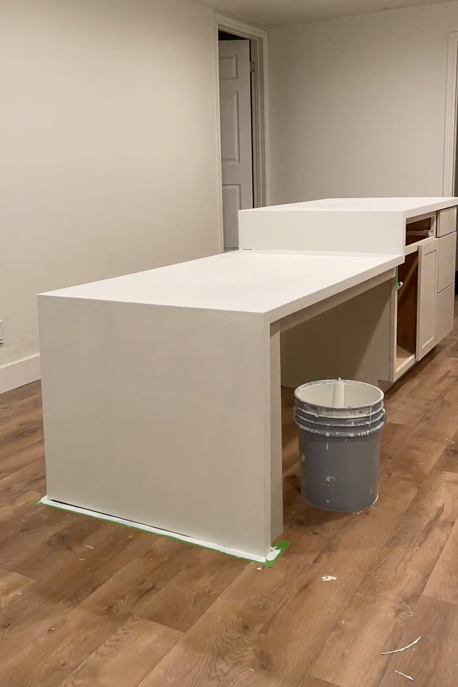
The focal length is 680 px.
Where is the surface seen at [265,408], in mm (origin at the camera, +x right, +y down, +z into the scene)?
(92, 166, 1752)

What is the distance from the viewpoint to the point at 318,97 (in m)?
5.66

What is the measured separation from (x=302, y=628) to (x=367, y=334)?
1670mm

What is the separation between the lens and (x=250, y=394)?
5.77 feet

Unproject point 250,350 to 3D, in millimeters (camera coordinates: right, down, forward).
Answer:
(55, 18, 1737)

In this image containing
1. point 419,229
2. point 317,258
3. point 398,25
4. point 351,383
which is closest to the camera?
point 351,383

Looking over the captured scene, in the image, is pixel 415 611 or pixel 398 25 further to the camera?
pixel 398 25

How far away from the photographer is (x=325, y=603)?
1.62 m

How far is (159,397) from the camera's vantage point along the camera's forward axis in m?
1.90

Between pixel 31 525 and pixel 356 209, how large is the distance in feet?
6.14

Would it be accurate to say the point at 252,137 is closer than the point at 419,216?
No

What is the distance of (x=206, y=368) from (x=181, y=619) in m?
0.62

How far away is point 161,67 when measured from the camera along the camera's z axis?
4.43 meters

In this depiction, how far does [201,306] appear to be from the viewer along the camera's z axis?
1.80m

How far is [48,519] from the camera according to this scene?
2074 mm

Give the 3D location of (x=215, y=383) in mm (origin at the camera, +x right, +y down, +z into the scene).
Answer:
(-36, 105, 1806)

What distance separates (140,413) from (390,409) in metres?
1.41

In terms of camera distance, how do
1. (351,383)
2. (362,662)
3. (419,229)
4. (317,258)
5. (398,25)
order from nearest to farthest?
1. (362,662)
2. (351,383)
3. (317,258)
4. (419,229)
5. (398,25)

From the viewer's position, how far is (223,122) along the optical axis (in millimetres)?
5664

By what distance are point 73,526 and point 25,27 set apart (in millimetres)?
2551

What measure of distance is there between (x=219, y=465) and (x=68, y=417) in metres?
0.53

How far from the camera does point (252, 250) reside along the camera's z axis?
3.08 meters

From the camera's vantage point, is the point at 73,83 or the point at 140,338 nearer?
the point at 140,338
